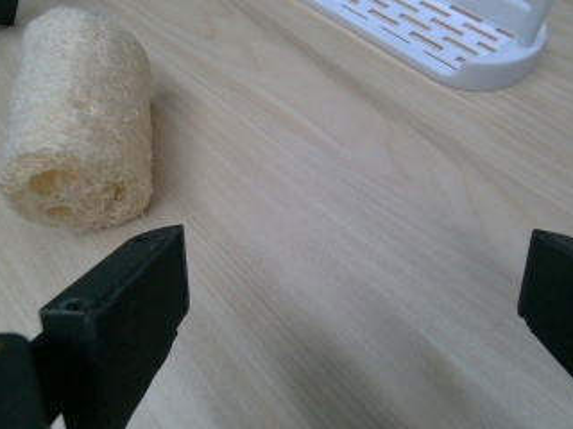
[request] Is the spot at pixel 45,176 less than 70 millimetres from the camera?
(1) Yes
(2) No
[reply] (2)
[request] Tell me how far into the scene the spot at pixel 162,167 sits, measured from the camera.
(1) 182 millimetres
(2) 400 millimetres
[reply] (1)
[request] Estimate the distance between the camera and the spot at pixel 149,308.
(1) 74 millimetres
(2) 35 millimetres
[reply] (1)
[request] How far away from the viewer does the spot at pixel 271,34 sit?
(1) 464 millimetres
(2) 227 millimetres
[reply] (2)
